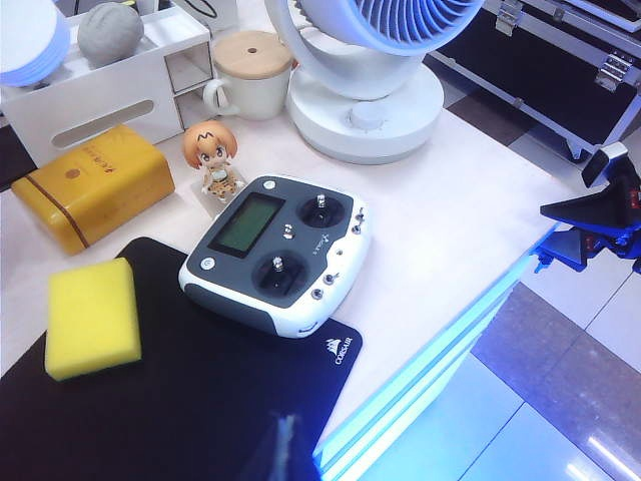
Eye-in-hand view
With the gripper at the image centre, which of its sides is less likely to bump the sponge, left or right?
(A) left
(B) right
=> B
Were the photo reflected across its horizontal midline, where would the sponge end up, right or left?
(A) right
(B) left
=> B
